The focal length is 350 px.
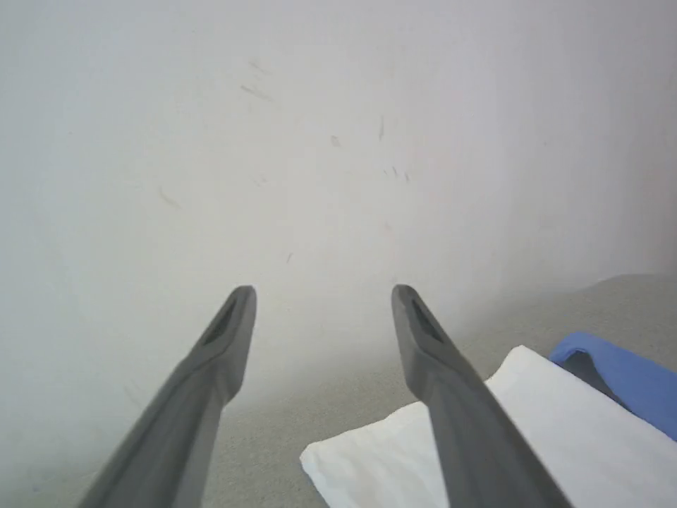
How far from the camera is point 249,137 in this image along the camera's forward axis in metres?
0.386

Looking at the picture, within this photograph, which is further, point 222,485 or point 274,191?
point 274,191

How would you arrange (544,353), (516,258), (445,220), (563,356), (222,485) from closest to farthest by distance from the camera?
(222,485) < (563,356) < (544,353) < (445,220) < (516,258)

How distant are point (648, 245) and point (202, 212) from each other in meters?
0.949

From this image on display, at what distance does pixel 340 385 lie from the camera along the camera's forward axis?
413 mm

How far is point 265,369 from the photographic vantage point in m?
0.507

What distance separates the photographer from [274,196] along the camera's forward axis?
0.422m

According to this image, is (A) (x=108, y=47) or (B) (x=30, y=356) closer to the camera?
(A) (x=108, y=47)

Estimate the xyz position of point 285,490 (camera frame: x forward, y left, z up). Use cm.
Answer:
(29.1, 4.5, -19.8)

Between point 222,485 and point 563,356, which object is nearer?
point 222,485

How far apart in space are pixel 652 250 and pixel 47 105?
1.128 metres

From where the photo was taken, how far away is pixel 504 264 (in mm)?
617

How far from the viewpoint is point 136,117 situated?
0.340 m

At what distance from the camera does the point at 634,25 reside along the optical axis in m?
0.535

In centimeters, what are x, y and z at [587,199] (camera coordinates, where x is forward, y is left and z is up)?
(64.0, -46.5, 10.2)

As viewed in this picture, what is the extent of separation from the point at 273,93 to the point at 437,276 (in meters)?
0.370

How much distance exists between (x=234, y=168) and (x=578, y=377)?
1.396ft

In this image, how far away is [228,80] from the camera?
0.359 m

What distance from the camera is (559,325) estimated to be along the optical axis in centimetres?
45.2

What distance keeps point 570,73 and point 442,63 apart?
0.242 metres

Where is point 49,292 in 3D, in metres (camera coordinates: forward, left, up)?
(0.369, 0.315, -0.042)

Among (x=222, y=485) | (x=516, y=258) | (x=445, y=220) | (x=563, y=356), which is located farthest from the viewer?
(x=516, y=258)

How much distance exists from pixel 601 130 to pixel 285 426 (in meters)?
0.688
